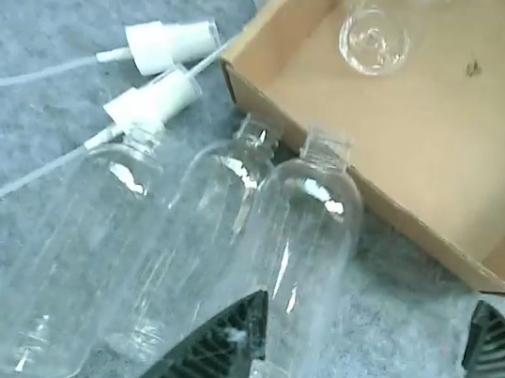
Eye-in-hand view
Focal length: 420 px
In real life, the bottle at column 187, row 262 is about 5 in long.
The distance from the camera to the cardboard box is 8 in.
